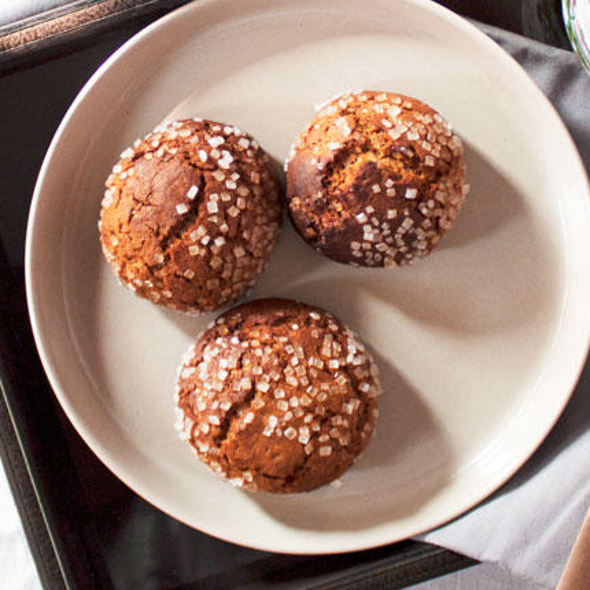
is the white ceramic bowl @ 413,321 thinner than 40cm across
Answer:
Yes.
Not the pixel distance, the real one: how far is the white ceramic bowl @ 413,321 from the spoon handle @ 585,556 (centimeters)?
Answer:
My estimate is 8.6cm.
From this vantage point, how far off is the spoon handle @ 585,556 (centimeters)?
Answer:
Somewhere near 34.2cm.
